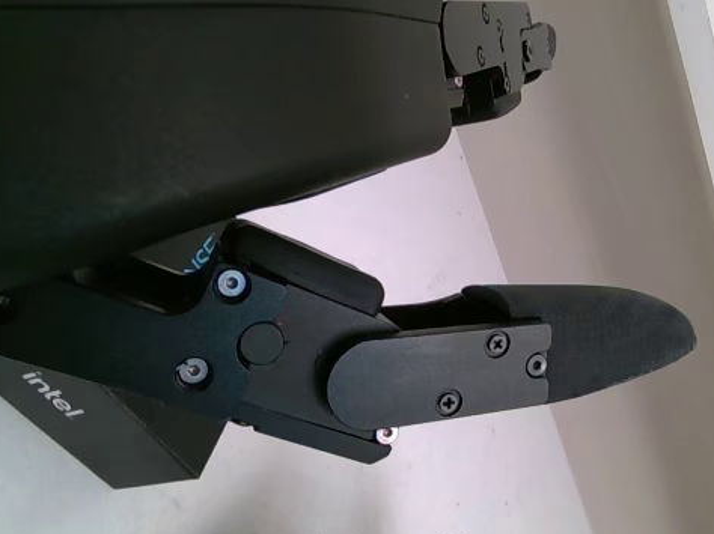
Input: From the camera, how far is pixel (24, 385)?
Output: Close to 14.5 cm.
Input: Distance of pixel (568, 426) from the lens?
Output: It's about 57.6 cm away.
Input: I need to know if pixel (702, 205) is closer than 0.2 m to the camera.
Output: no
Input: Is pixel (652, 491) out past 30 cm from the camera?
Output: yes
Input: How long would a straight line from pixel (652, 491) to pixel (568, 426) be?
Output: I'd say 10.4 cm.
